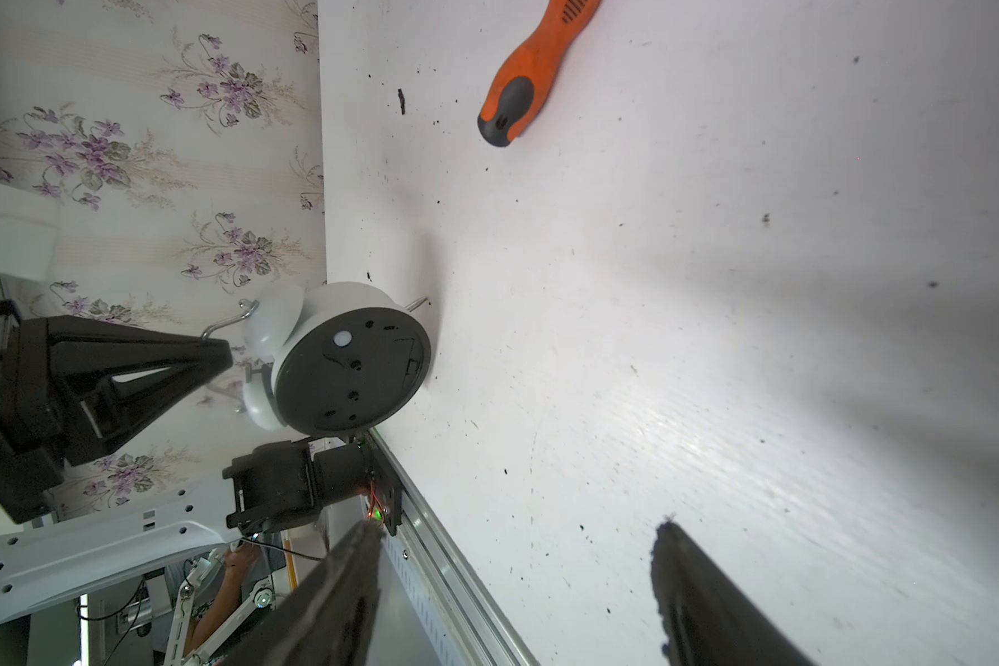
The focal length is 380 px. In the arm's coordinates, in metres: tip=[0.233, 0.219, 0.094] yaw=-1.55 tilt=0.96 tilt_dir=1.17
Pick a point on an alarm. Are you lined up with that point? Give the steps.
Alarm: pixel (343, 298)
Where the gripper would land if lowered straight down: (692, 446)
Gap right in the image ≈ -0.218 m
Gap up in the image ≈ 0.047 m
Image right, in the arm's axes = (cos(yaw), sin(yaw)) = (cos(-1.55), sin(-1.55)) = (0.021, -1.000)
Image up, in the arm's axes = (-sin(yaw), cos(yaw)) = (1.000, 0.021)
Move = gap right · image right + gap up · image up = -0.218 · (0.021, -1.000) + 0.047 · (1.000, 0.021) = (0.042, 0.219) m
Target = tip + move = (0.233, 0.219) + (0.042, 0.219) = (0.275, 0.438) m
Length of the move = √(0.042² + 0.219²) = 0.223 m
Lined up (within 0.02 m)? 0.223 ≥ 0.02, so no
